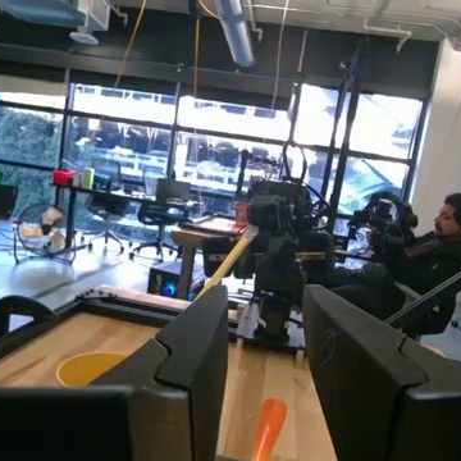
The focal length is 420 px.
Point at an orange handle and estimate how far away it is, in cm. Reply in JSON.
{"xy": [274, 409], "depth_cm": 33.4}
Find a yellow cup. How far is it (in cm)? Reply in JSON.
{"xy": [81, 369], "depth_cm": 38.6}
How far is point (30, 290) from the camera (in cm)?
336.0
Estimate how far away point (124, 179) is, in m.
4.642
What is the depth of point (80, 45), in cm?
449.8
